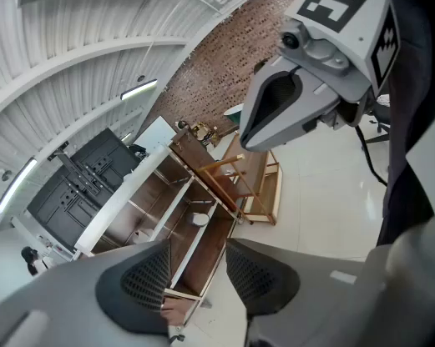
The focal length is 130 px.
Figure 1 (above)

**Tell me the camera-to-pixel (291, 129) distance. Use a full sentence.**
The range from the camera to pixel (291, 129) is 0.11 meters.

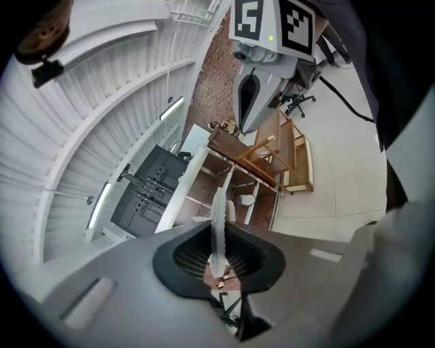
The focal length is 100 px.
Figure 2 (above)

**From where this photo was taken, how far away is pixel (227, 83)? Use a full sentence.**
From the lens, pixel (227, 83) is about 2.53 meters away.

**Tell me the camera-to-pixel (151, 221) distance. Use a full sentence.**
The depth of pixel (151, 221) is 1.05 meters.

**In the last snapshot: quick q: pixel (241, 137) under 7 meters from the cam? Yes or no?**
yes

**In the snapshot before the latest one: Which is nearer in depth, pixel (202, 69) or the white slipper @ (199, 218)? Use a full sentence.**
In the comparison between pixel (202, 69) and the white slipper @ (199, 218), the closer to the camera is the white slipper @ (199, 218).

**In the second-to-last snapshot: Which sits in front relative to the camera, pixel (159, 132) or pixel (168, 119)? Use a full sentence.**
Depth-wise, of pixel (159, 132) and pixel (168, 119), the nearer is pixel (159, 132).

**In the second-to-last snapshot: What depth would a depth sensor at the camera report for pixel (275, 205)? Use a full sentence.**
Pixel (275, 205) appears at a camera distance of 1.09 meters.

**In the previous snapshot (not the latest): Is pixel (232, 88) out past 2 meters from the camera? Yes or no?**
yes

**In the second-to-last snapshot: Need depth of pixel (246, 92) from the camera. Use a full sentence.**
Pixel (246, 92) sits 2.86 meters from the camera.

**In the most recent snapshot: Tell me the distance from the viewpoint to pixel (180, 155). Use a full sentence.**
The range from the camera to pixel (180, 155) is 2.39 meters.

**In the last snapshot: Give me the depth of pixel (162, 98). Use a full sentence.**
The estimated depth of pixel (162, 98) from the camera is 2.50 meters.

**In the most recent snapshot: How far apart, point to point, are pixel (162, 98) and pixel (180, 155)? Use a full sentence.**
Pixel (180, 155) lies at a distance from pixel (162, 98) of about 1.98 meters.

